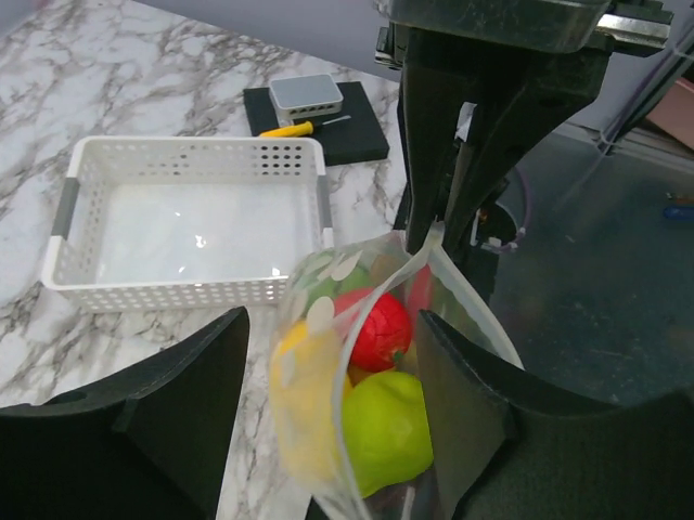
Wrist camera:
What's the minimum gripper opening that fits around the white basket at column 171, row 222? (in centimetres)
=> Just about 30 centimetres.
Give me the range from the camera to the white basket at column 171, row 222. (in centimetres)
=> Looks like 56 centimetres.
